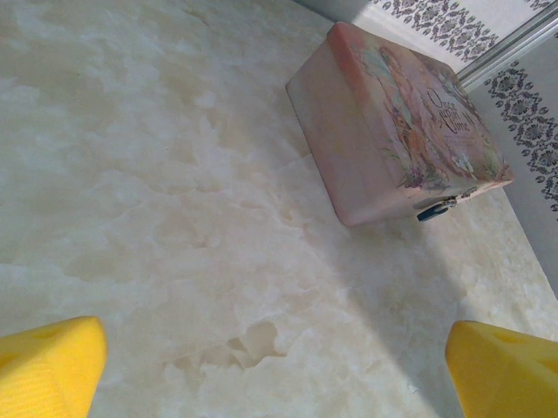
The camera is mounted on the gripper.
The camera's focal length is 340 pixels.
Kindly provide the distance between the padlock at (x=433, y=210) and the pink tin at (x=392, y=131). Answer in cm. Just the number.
13.7
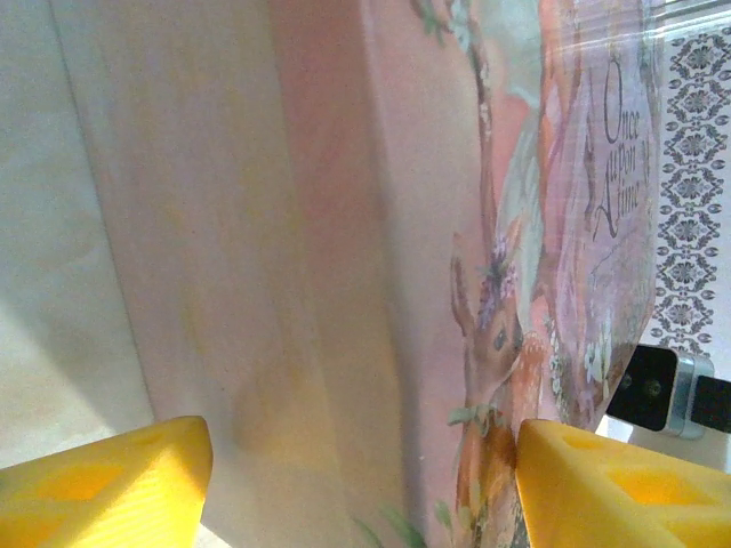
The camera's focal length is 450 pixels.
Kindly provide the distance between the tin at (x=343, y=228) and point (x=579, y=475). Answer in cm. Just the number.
5.2
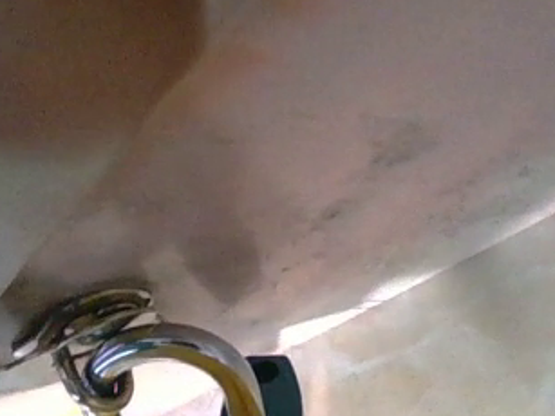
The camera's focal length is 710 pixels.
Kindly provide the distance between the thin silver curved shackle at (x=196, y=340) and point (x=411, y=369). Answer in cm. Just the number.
4.7
